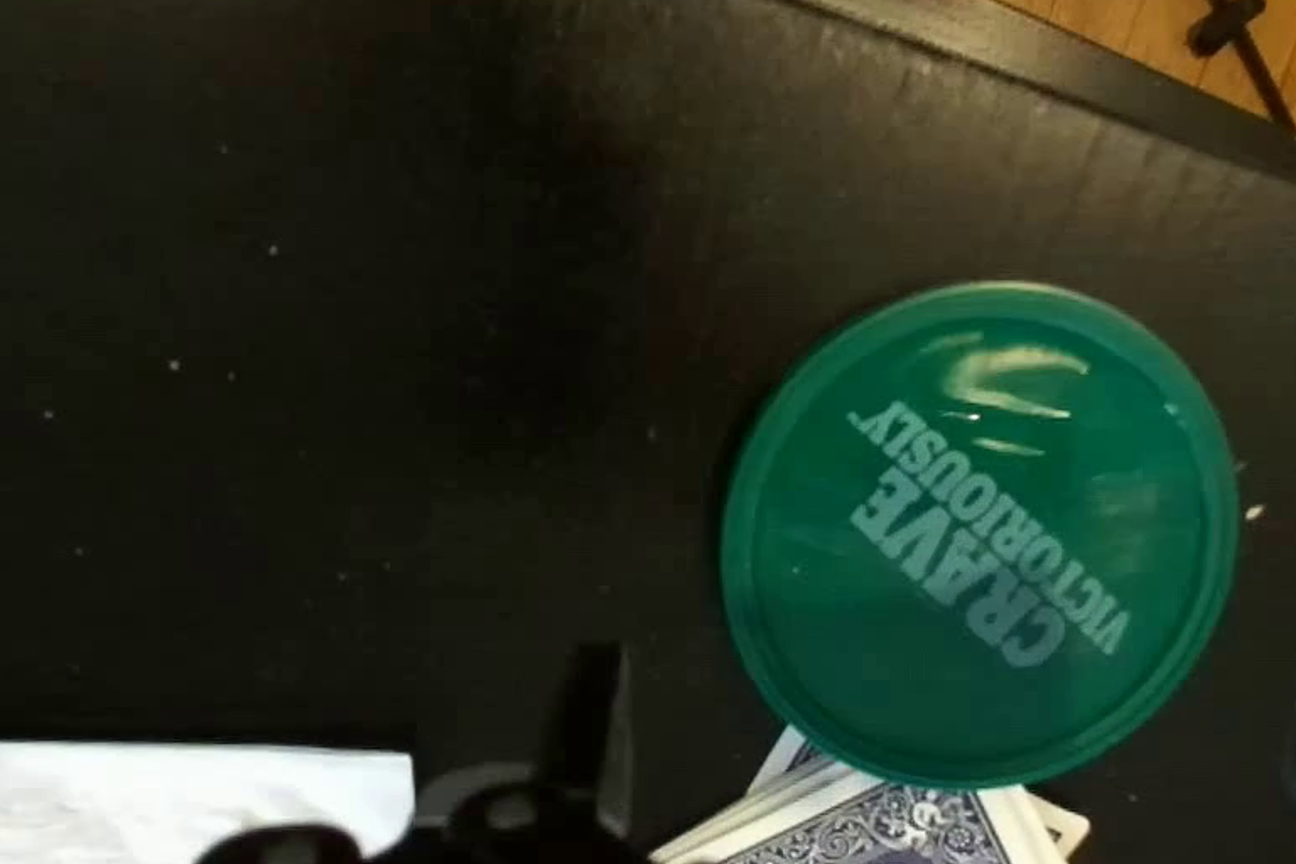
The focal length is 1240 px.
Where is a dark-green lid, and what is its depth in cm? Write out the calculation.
Pixel: (981, 534)
Edges: (721, 536), (1237, 536)
Size in pixels = 1237 - 721 = 516 px
True size ≈ 8.8 cm
Distance = focal length × true size / size in pixels = 1240 × 8.8 / 516 = 21.1 cm
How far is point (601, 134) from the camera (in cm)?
18.7
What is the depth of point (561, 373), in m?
0.20
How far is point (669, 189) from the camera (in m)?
0.19
